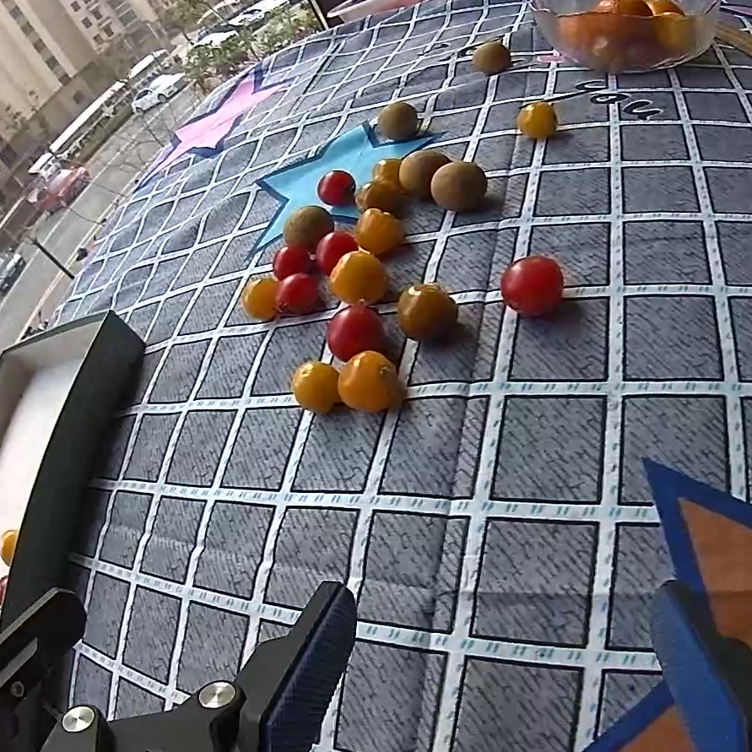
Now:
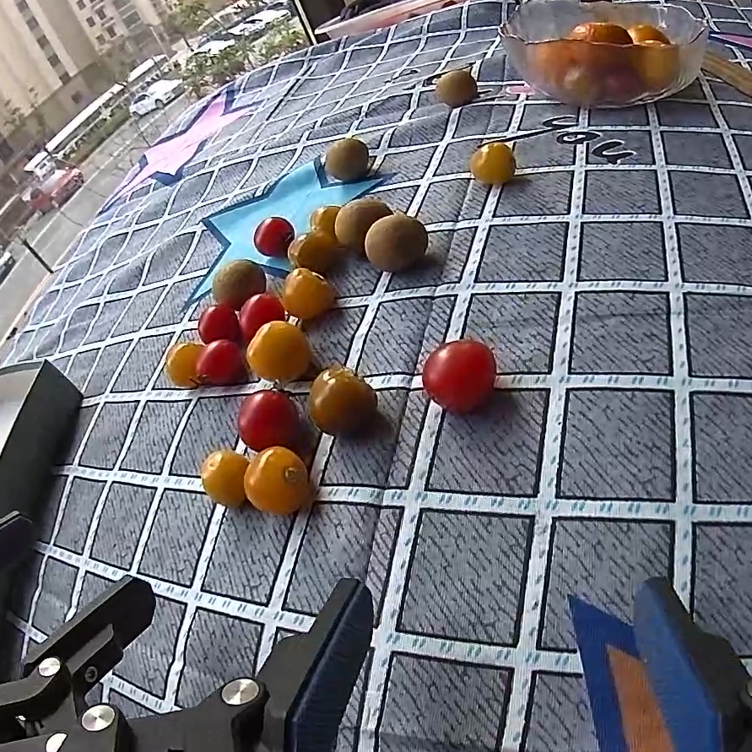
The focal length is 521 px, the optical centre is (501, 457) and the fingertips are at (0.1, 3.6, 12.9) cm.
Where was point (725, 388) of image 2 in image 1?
out of view
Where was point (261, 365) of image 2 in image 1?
[343, 289]
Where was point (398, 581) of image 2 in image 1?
[489, 457]
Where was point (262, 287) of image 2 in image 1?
[332, 229]
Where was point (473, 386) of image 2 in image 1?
[546, 293]
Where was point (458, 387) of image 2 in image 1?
[535, 293]
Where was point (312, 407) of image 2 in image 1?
[400, 318]
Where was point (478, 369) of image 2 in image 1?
[550, 279]
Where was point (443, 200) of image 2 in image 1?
[494, 152]
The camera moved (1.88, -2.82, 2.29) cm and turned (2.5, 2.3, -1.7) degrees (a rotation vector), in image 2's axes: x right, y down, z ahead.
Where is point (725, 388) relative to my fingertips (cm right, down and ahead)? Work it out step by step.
Match in image 1: out of view, so can't triangulate
Depth by eye ≈ 15.2 cm
Right of the camera ≈ 7.1 cm
Down from the camera ≈ -2.2 cm
Offset = (right, down, depth) - fingertips = (7.1, -2.2, 15.2) - (0.1, 3.6, 12.9) = (7.0, -5.8, 2.3) cm
Between the fingers? no
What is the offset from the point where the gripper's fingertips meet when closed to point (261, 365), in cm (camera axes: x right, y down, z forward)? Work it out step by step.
Match in image 1: (343, 289)
Lens distortion: too large to triangulate
Depth by eye ≈ 17.6 cm
Right of the camera ≈ -8.9 cm
Down from the camera ≈ -3.4 cm
Offset = (right, down, depth) - fingertips = (-8.9, -3.4, 17.6) - (0.1, 3.6, 12.9) = (-9.0, -7.0, 4.7) cm
Between the fingers? no
